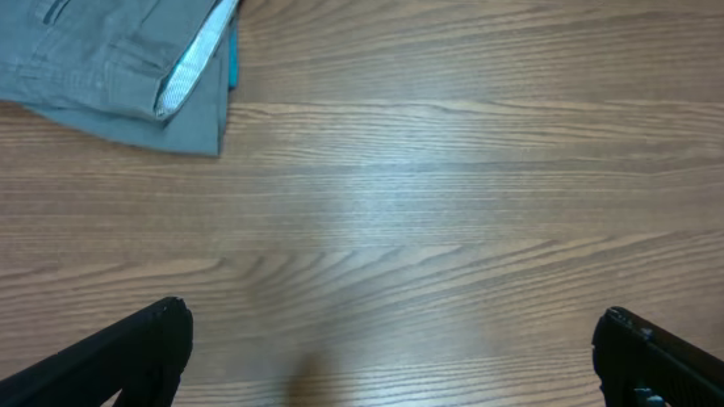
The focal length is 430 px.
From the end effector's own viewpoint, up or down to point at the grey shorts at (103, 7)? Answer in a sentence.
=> Aiming the end effector at the grey shorts requires, in the camera image, a move up.
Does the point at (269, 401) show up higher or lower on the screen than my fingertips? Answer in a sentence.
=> In the photo, the point at (269, 401) appears lower than the fingertips.
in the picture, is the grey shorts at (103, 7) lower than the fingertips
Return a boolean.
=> False.
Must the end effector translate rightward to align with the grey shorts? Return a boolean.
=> False
